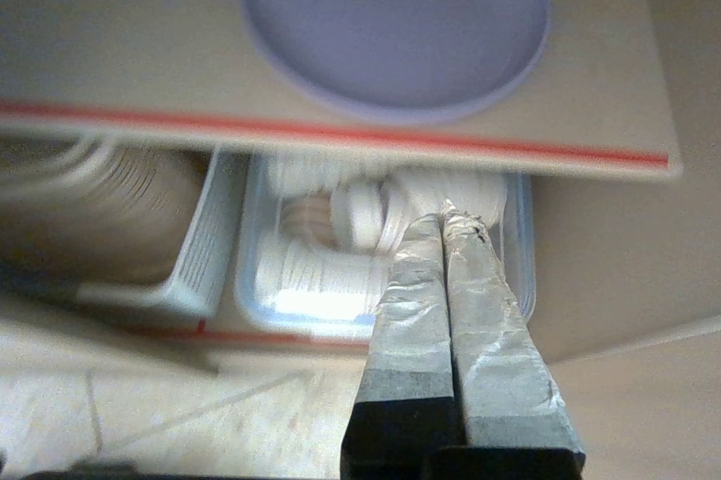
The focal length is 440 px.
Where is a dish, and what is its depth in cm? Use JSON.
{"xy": [397, 52], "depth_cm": 28.8}
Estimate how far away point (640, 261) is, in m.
0.319
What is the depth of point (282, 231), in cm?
45.5
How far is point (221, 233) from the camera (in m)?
0.560
